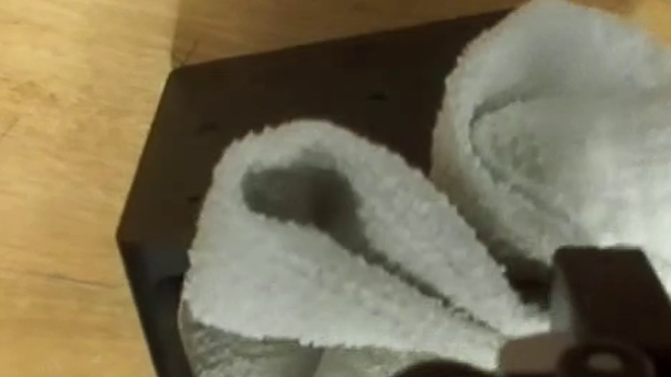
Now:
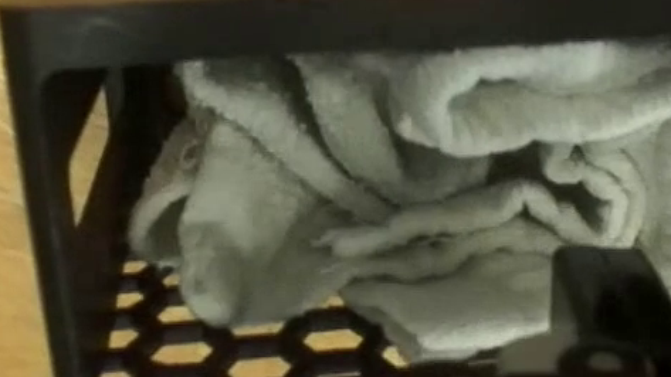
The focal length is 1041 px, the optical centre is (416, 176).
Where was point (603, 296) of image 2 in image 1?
on the gripper
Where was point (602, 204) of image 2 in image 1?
hidden
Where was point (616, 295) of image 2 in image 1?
on the gripper
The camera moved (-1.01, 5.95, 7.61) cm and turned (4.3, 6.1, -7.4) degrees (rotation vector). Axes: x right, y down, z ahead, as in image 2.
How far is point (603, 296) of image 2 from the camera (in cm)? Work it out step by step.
Match in image 1: it moves with the camera, so can't triangulate
Estimated depth ≈ 14.7 cm
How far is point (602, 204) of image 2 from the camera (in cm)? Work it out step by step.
Match in image 1: hidden, so can't triangulate
Estimated depth ≈ 19.8 cm
